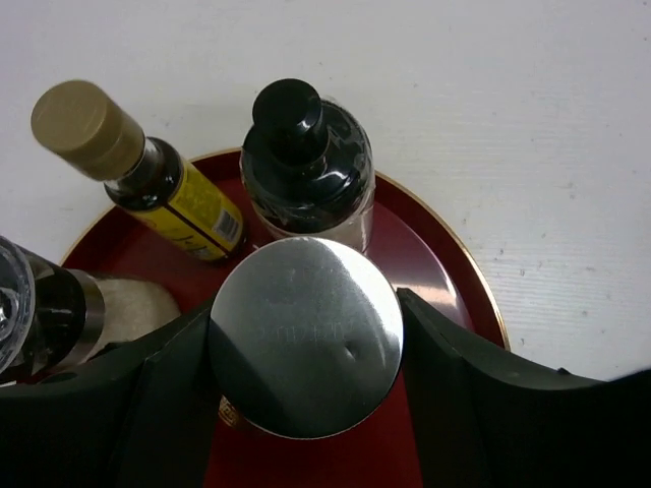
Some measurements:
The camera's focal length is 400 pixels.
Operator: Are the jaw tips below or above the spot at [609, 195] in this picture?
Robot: Below.
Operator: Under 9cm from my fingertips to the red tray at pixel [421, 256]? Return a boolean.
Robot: False
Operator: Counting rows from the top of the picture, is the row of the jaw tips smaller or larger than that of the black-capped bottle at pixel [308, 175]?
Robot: Larger.
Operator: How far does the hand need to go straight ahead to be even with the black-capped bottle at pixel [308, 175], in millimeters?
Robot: 46mm.
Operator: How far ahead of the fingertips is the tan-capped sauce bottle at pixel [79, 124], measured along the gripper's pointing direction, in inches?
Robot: 1.5in.
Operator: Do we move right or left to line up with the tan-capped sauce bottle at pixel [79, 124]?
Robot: Left.
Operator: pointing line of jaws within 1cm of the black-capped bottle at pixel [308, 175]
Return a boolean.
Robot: False
